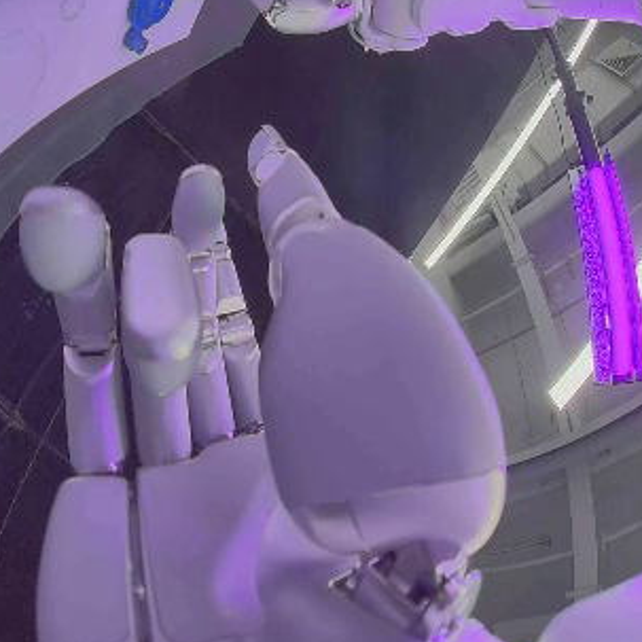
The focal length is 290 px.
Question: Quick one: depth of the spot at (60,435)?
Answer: Roughly 49.3 centimetres

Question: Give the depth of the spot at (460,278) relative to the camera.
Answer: Roughly 286.5 centimetres

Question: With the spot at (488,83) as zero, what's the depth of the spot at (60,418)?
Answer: Roughly -54.1 centimetres

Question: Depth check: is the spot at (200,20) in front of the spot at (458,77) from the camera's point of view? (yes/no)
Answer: Yes

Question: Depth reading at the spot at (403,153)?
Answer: Roughly 112.9 centimetres

